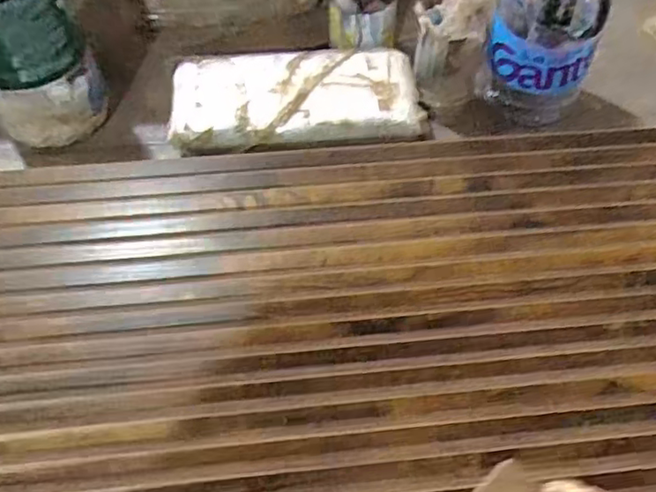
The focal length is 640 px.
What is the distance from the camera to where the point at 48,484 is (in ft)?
1.282

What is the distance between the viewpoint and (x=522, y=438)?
1.319 feet

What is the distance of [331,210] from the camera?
0.520 metres

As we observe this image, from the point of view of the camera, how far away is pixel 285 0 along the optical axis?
74.3 cm

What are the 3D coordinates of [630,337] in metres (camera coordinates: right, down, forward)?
(0.218, 0.066, 0.450)

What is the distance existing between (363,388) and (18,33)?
417 millimetres

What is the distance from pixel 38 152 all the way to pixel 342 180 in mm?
329

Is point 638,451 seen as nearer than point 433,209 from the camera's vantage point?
Yes

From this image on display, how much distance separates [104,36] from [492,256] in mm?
502

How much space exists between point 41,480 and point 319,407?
0.174 m

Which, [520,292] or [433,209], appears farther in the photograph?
[433,209]

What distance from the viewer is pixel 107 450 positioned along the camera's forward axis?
406 mm

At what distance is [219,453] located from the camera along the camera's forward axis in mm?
402

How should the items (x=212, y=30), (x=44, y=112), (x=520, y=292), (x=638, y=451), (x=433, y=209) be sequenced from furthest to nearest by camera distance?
(x=212, y=30)
(x=44, y=112)
(x=433, y=209)
(x=520, y=292)
(x=638, y=451)

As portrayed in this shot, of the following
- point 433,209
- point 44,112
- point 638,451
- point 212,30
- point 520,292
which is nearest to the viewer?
point 638,451

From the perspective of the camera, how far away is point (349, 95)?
591 millimetres

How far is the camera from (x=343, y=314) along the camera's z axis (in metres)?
0.457

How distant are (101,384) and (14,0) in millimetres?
331

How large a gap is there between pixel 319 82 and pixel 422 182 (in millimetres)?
152

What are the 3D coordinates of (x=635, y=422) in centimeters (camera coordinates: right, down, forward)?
(20.2, 11.6, 41.1)

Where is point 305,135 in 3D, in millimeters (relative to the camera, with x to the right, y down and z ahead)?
(-21, -103, 594)

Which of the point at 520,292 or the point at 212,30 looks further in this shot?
the point at 212,30

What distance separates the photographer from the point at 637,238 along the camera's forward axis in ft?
1.629
